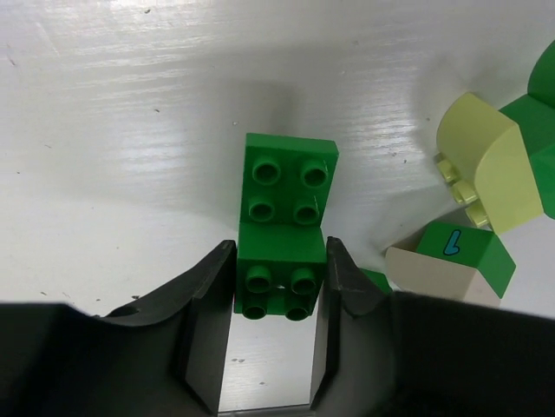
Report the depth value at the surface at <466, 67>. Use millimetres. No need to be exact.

127 millimeters

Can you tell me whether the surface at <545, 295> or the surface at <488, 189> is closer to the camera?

the surface at <488, 189>

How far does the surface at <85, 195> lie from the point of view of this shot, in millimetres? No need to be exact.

150 millimeters

